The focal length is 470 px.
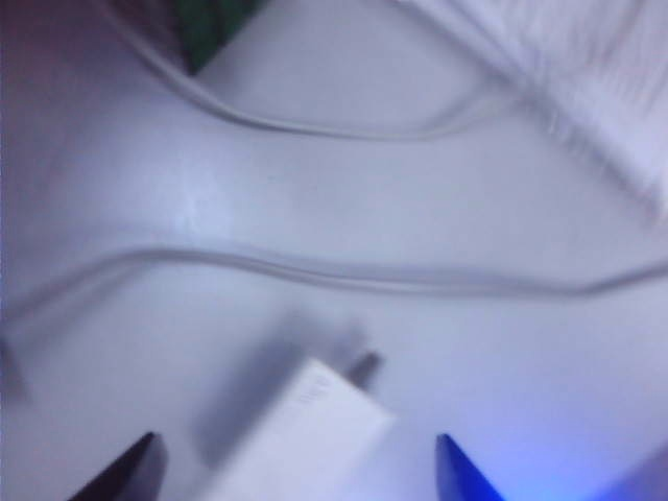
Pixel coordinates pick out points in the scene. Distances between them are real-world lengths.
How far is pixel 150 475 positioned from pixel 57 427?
13.2 cm

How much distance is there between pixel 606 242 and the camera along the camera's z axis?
0.24 metres

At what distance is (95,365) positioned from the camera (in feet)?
0.66

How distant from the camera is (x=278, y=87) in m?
0.21

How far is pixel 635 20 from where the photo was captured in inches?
8.87

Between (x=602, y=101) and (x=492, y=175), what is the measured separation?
6.3 centimetres

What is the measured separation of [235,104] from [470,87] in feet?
0.36

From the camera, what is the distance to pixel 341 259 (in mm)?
217

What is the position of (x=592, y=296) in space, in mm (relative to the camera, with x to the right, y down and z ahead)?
(123, 22, 236)

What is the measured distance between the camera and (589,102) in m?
0.23

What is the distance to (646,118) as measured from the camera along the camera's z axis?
0.753ft

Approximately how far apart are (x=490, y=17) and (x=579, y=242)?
0.379ft

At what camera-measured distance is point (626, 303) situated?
238 mm

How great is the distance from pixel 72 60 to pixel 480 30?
0.18 m

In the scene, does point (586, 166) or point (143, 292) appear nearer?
point (143, 292)

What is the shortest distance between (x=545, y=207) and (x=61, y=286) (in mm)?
222

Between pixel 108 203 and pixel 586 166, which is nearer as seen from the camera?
pixel 108 203

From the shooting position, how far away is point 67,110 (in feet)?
0.67

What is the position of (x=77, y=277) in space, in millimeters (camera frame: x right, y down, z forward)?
(-112, 11, 201)

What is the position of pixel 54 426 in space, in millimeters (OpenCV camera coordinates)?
(-119, 72, 197)
